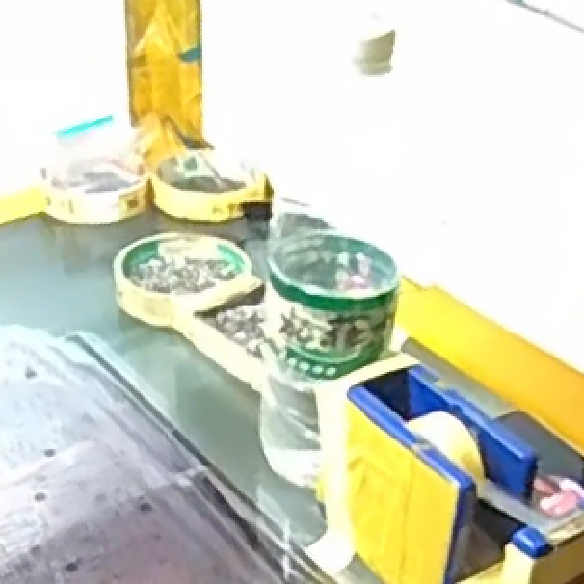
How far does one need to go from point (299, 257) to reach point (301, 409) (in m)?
0.079

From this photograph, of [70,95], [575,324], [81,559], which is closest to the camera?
[81,559]

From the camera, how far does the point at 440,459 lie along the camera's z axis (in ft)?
1.410

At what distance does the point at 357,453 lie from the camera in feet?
1.534

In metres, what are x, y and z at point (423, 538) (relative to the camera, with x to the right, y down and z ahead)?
(0.055, 0.104, 0.446)

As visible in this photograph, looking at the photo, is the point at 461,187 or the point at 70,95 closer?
the point at 461,187

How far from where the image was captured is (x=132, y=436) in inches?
22.12

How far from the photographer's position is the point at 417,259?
0.726 metres

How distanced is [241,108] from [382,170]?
16.4cm

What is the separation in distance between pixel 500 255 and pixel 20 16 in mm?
426

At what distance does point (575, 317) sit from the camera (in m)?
0.623

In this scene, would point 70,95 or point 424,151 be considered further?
point 70,95

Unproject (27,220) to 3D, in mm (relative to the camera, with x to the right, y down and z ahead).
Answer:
(-192, -51, 796)

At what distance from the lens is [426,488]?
1.428ft

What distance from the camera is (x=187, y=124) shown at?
2.957 ft

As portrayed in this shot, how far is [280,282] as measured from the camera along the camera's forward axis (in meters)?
0.488

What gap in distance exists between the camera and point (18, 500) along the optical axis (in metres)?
0.516

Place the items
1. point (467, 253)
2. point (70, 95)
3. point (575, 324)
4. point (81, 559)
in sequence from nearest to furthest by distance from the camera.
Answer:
point (81, 559), point (575, 324), point (467, 253), point (70, 95)

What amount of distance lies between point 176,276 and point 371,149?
15.9cm

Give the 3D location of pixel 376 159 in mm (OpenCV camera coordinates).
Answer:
(58, -91, 741)

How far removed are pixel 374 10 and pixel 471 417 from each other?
33.9cm

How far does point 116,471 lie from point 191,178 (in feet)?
1.241

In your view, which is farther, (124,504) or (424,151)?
(424,151)
